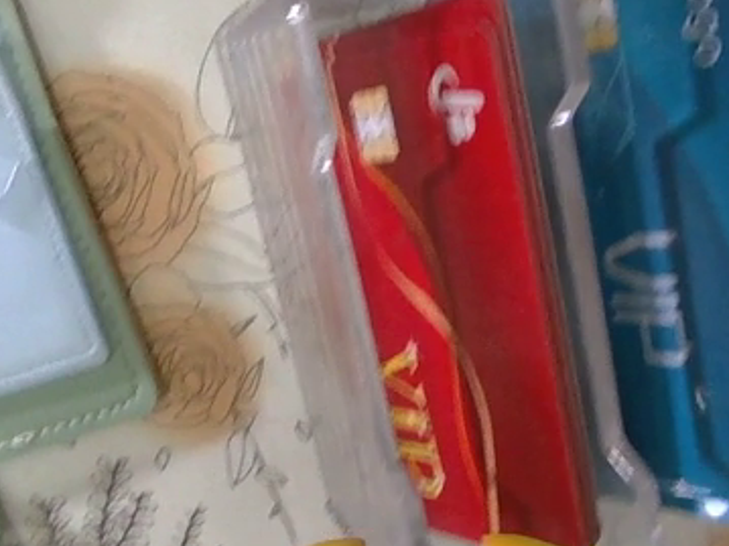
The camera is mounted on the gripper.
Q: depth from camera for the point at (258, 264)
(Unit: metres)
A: 0.161 metres.
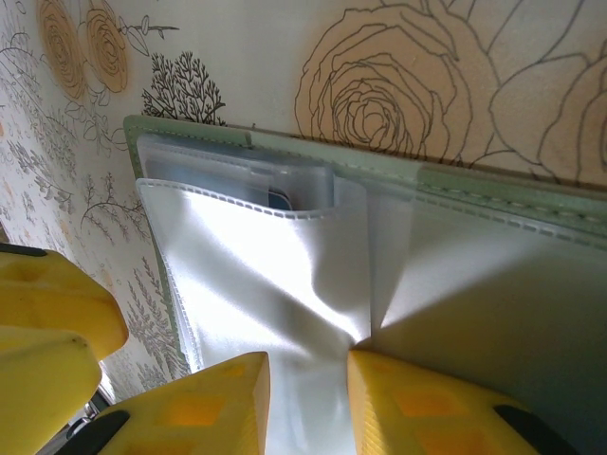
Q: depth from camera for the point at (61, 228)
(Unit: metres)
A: 0.255 metres.
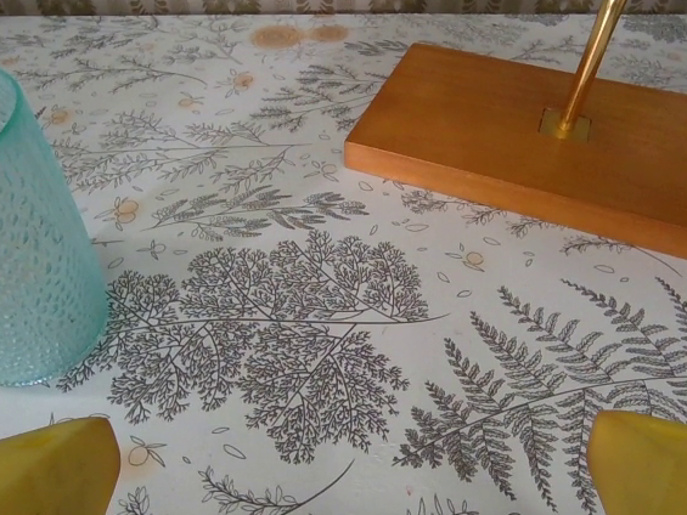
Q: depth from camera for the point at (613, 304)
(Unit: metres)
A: 0.203 metres.
